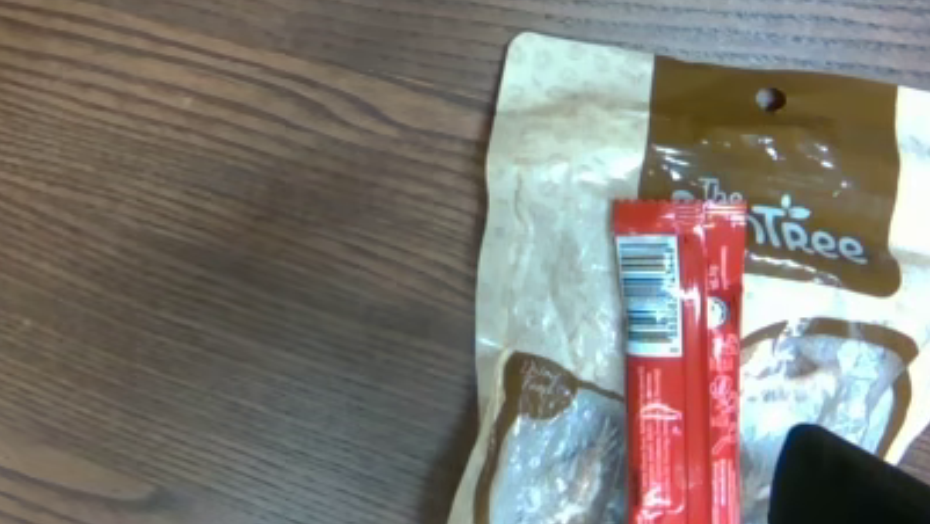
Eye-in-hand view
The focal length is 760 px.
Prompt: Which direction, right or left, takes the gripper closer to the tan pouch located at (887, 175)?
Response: Right

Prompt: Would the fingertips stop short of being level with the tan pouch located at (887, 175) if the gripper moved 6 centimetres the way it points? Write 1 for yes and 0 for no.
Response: 1

